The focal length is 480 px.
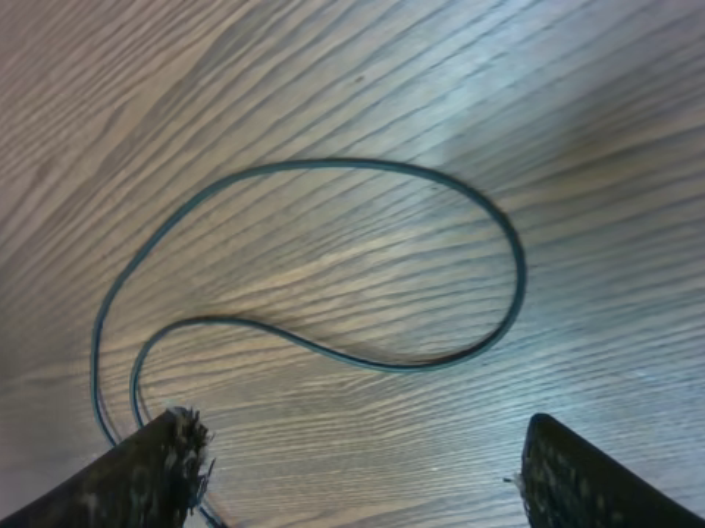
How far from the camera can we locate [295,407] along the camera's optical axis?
297 mm

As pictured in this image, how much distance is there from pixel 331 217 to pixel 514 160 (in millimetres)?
92

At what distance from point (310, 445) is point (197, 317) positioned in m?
0.108

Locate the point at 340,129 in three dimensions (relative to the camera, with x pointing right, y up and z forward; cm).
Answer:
(-0.6, 6.3, 22.4)

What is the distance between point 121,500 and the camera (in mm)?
65

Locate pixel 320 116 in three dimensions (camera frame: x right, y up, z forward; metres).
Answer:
(-0.015, 0.070, 0.225)

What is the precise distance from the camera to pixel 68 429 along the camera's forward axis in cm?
39.6

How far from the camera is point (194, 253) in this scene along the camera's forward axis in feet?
0.924

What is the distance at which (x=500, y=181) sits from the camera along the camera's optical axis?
207mm

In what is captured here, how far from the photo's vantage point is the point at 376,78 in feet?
0.688

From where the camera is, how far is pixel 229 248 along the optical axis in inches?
10.69

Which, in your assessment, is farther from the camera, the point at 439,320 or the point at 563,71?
the point at 439,320

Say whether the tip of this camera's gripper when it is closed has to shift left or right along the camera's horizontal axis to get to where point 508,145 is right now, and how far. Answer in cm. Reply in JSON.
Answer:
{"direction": "right", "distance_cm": 6.3}

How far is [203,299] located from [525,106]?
209 mm

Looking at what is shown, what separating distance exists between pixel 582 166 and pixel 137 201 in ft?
0.784

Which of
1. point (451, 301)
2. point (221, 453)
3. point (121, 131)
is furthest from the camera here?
point (221, 453)

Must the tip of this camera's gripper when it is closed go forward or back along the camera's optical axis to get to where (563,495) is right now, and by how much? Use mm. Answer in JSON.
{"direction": "back", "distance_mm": 18}

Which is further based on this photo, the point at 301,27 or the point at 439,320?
the point at 439,320

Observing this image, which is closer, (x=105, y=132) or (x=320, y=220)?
(x=320, y=220)

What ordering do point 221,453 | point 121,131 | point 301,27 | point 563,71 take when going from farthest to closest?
point 221,453, point 121,131, point 301,27, point 563,71

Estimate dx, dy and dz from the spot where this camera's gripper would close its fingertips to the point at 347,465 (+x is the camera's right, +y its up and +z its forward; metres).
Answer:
(-0.006, -0.093, 0.205)

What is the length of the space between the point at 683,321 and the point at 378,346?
0.144m

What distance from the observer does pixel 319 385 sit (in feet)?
0.934

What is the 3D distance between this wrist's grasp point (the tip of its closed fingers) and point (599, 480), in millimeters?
43

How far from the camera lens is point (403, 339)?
0.830 feet

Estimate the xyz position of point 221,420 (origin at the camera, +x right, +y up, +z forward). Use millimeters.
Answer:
(-89, -106, 327)

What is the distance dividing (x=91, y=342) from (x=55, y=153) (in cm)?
13.3
